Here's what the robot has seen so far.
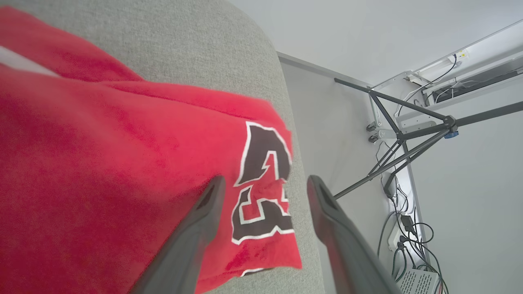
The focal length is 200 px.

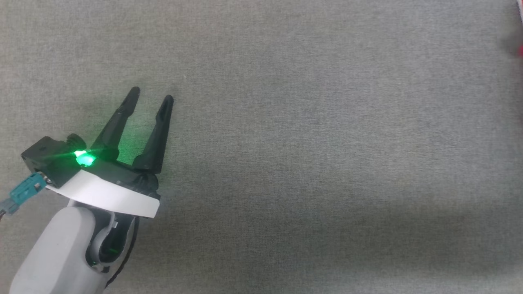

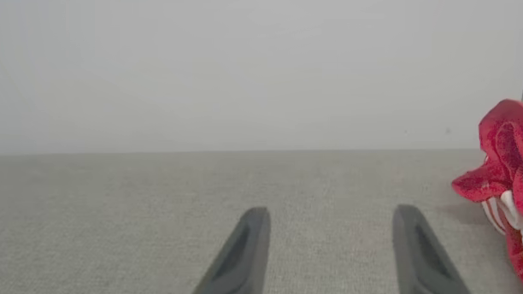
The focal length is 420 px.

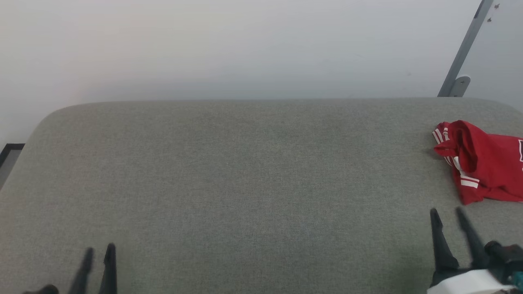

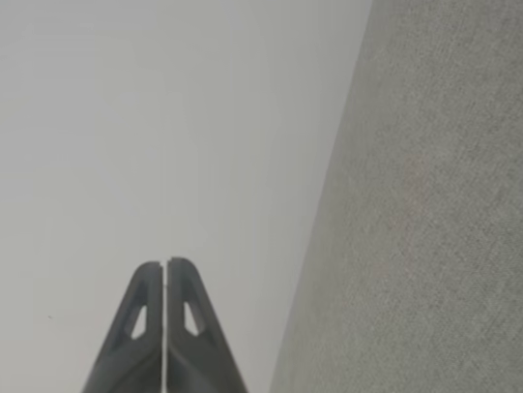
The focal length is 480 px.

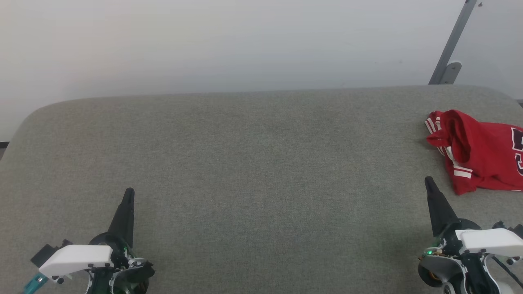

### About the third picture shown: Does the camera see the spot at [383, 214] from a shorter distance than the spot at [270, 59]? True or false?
true

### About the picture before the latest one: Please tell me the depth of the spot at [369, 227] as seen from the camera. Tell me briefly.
332 mm from the camera.

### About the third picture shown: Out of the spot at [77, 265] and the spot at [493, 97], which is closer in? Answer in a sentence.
That would be the spot at [77, 265].

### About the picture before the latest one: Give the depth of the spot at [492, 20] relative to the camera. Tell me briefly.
Looks like 228 mm.

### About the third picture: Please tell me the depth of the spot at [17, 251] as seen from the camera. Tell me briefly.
Roughly 351 mm from the viewpoint.

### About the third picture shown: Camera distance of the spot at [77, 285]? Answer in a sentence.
I'd estimate 303 mm.

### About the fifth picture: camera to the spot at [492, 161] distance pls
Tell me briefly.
About 222 mm.

